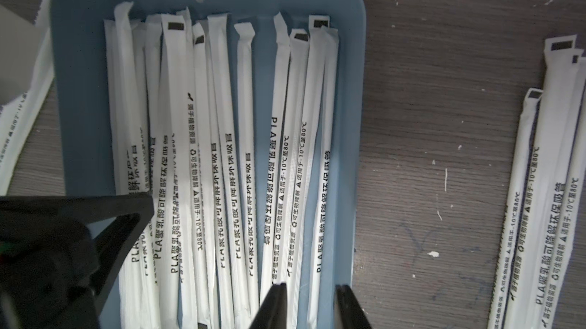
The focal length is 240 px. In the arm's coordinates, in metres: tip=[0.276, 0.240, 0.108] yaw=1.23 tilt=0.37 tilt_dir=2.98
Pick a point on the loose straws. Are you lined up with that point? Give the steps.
Loose straws: pixel (551, 201)
Spot straight below the gripper: (328, 215)
Error right in the picture ~ 0.166 m
Error up in the picture ~ 0.012 m
Picture right, in the arm's axes = (cos(yaw), sin(yaw)) = (cos(1.23), sin(1.23)) = (0.334, 0.942)
Picture up, in the arm's axes = (-sin(yaw), cos(yaw)) = (-0.942, 0.334)
Move = error right * picture right + error up * picture up = 0.166 * (0.334, 0.942) + 0.012 * (-0.942, 0.334) = (0.044, 0.160) m
Goal = tip + move = (0.276, 0.240) + (0.044, 0.160) = (0.320, 0.400) m
Distance to move = sqrt(0.044**2 + 0.160**2) = 0.166 m
Lined up (within 0.02 m)? 0.166 >= 0.02, so no
